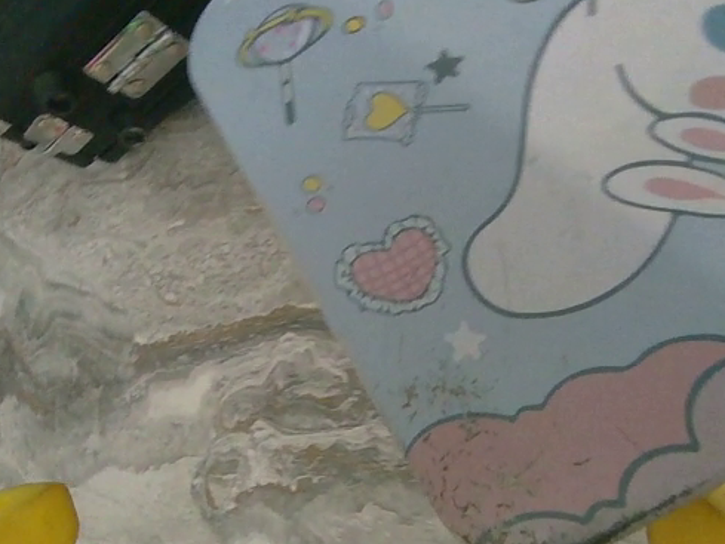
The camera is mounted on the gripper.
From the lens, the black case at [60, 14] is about 183 mm away.
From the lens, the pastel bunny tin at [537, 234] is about 84 mm away.
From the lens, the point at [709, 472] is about 68 mm away.
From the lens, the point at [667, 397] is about 72 mm away.
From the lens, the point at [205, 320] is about 216 mm away.
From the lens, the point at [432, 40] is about 99 mm away.
